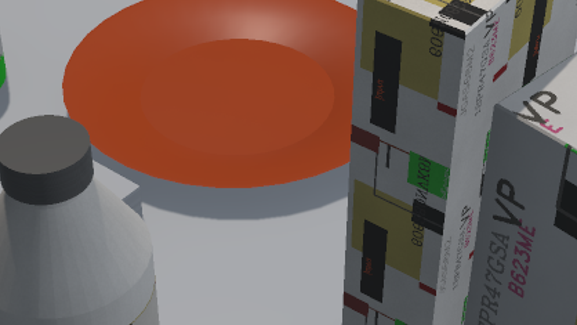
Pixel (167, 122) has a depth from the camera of 0.664m.
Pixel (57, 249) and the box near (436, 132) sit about 0.129m from each other.
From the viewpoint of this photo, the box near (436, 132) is 0.416m away.
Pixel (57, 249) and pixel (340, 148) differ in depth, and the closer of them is pixel (57, 249).
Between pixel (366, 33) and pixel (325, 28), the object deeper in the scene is pixel (325, 28).
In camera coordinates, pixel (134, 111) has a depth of 0.668m.
